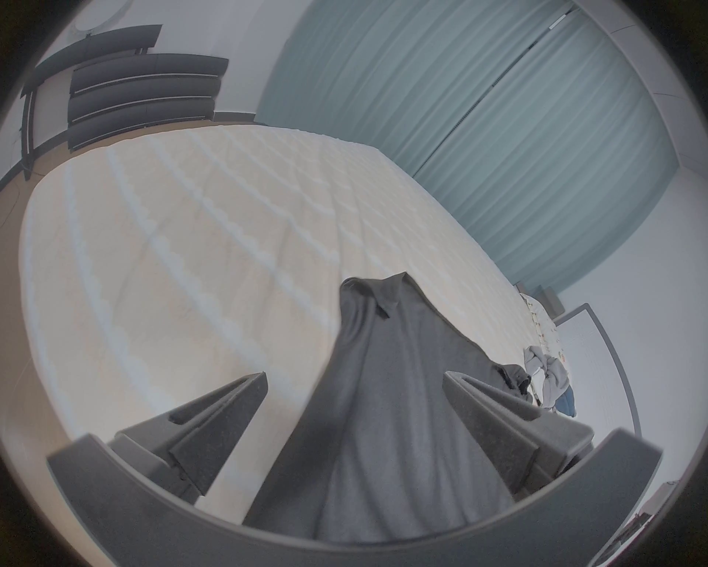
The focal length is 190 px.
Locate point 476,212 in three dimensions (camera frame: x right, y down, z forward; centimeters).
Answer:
(93.2, -53.0, 123.9)

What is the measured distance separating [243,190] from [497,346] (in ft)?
2.03

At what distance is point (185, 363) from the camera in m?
0.10

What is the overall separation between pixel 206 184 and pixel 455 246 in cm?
74.8

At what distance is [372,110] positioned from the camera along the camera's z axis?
110.8 centimetres

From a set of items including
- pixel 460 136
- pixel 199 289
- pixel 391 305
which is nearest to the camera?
pixel 199 289

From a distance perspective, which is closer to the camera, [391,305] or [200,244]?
[200,244]

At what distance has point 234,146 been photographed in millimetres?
278

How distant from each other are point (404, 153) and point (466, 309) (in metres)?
1.30

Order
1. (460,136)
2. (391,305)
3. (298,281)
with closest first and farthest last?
(298,281), (391,305), (460,136)

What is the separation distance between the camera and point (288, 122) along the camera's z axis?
1.36 metres

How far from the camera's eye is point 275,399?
0.13 meters

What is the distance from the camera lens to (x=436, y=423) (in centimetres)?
18.5

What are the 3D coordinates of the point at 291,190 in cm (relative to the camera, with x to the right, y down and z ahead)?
(-10.1, -15.1, 28.7)

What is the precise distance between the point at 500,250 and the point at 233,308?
176.0 centimetres

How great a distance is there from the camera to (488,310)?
1.618 ft

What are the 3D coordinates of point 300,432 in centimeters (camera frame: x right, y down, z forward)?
(-3.7, 10.6, 11.2)

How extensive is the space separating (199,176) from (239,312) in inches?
8.35

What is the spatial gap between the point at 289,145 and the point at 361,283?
0.41 meters

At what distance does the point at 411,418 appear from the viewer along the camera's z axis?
6.87 inches

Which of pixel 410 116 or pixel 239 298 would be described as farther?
pixel 410 116

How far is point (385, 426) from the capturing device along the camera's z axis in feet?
0.51

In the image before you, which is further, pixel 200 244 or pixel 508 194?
pixel 508 194
